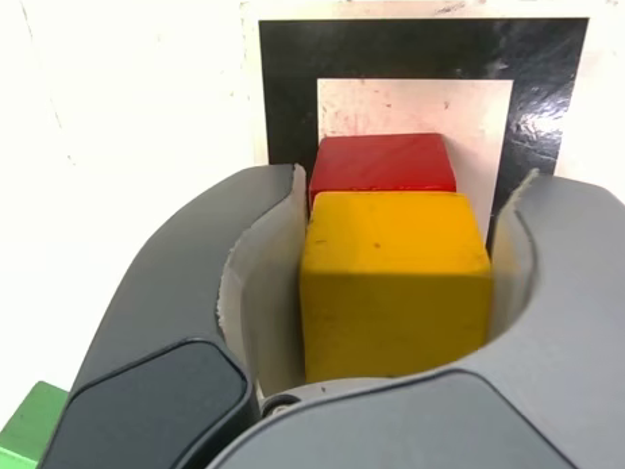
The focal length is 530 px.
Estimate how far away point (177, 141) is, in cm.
19.0
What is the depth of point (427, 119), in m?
0.17
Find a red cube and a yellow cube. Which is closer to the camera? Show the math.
Red cube: pixel (384, 161), depth ≈ 15.6 cm
Yellow cube: pixel (396, 280), depth ≈ 10.7 cm
Compare the depths: 10.7 < 15.6
Answer: yellow cube
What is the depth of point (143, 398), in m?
0.07
